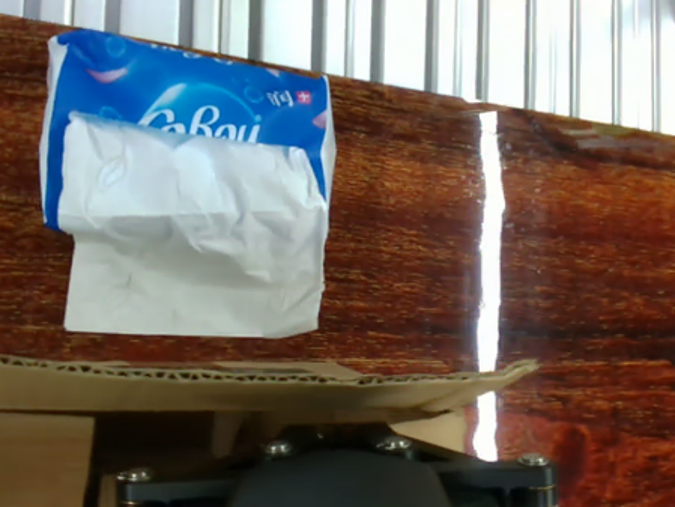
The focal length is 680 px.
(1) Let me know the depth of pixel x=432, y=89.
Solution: 45.4 cm
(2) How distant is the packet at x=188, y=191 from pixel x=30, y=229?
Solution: 8.9 cm
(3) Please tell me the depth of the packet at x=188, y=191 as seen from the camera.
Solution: 33.6 cm
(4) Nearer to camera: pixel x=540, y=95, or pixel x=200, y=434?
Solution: Pixel x=200, y=434
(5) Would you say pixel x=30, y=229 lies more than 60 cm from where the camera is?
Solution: Nope
